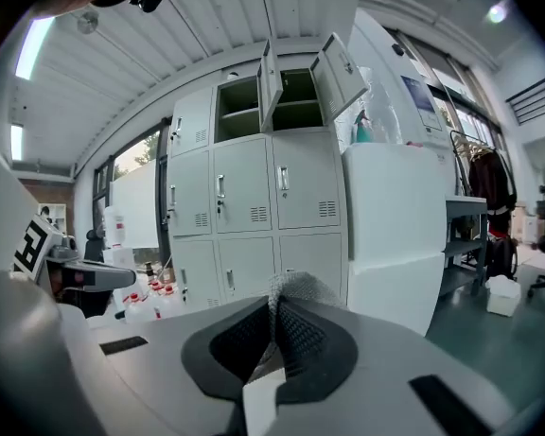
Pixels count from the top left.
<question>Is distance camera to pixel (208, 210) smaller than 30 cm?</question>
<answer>No.</answer>
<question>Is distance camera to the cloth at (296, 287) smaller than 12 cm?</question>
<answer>Yes.</answer>
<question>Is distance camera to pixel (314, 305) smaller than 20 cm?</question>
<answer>Yes.</answer>
